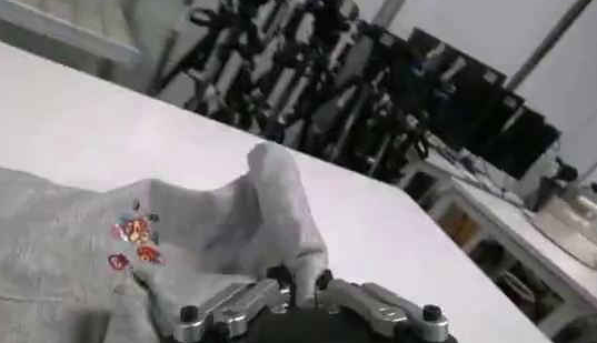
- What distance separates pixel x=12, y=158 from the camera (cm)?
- Depth: 25.6cm.
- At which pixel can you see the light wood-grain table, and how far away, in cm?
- I can't answer that: there isn't a light wood-grain table in the photo.
